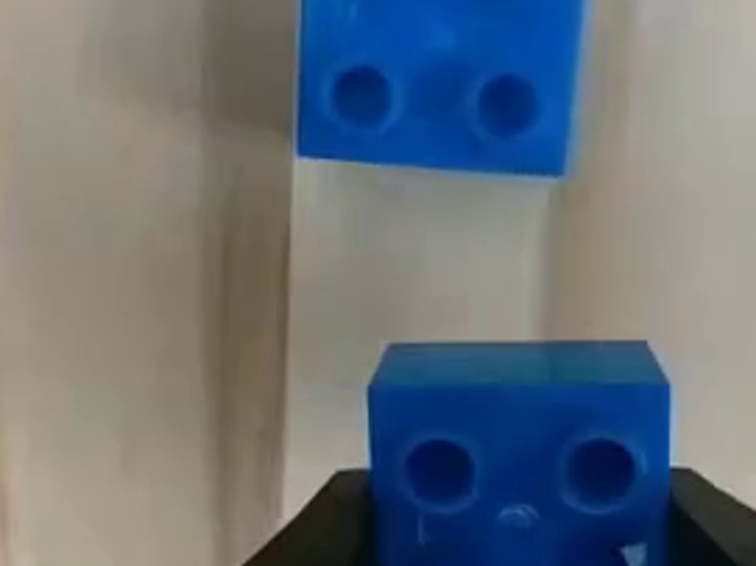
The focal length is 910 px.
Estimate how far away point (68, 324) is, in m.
0.131
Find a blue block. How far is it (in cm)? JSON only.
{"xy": [523, 497], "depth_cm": 9.3}
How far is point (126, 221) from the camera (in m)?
0.127
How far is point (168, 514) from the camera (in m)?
0.139
